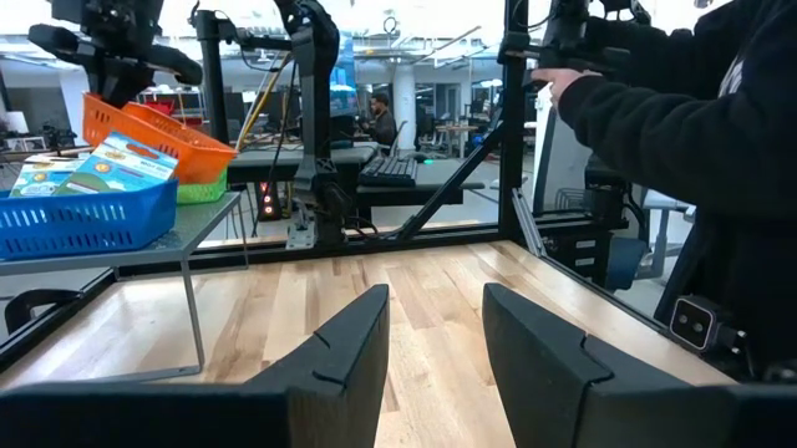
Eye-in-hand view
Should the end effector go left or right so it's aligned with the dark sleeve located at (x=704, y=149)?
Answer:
Right
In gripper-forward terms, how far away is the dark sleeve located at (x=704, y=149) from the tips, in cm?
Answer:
28.1 cm
